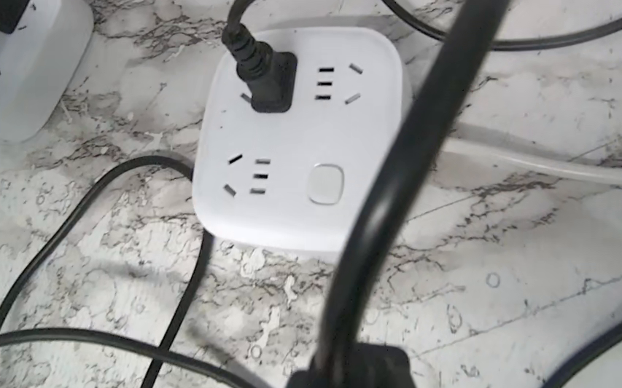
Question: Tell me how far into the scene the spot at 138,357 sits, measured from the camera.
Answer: 268 mm.

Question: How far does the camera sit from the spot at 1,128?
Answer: 310 mm.

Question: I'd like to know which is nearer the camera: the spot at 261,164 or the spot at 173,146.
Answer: The spot at 261,164.

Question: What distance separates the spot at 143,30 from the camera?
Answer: 314 mm.

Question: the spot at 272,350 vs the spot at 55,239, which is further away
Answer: The spot at 55,239.

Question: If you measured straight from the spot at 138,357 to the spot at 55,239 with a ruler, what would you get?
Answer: 85 mm.

